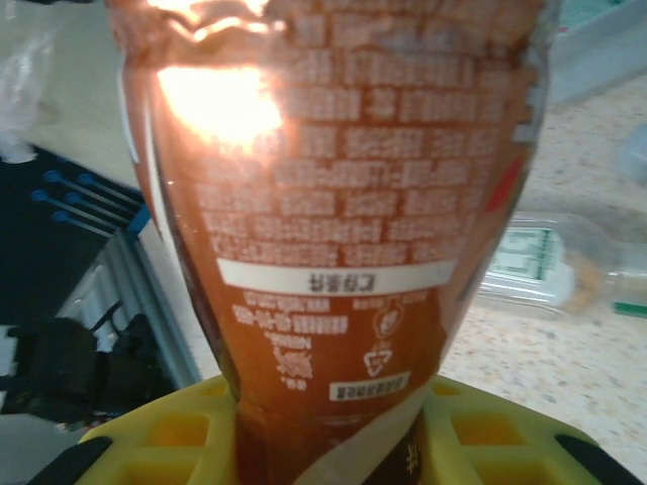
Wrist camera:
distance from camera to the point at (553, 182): 282 millimetres
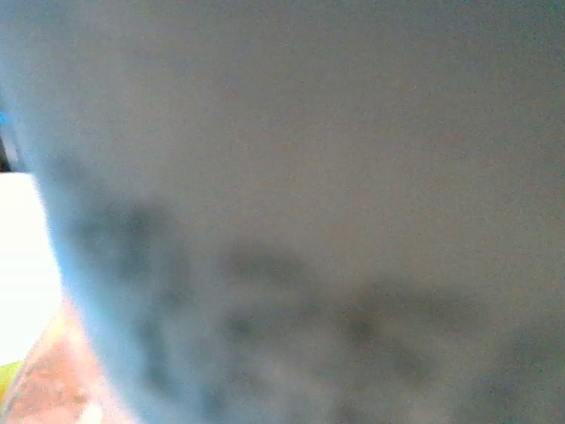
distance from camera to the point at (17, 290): 461 millimetres
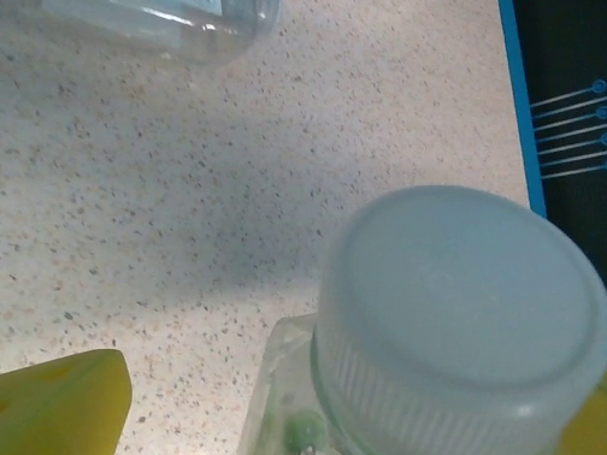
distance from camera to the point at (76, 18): 274 millimetres
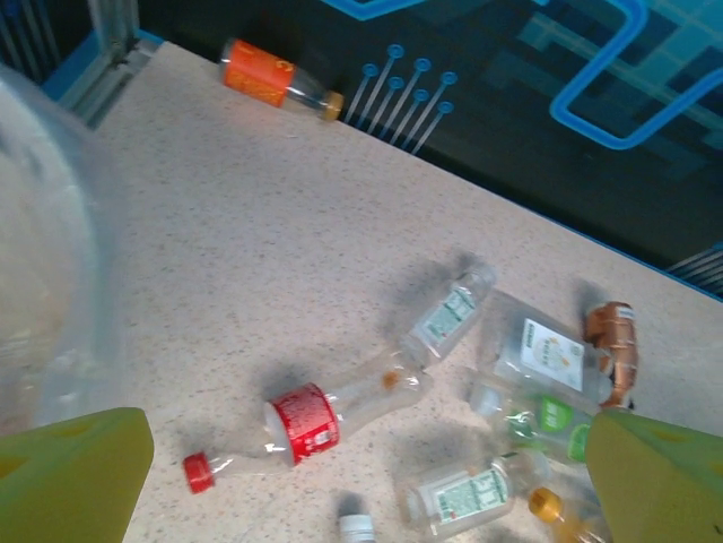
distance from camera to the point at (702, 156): 563 millimetres
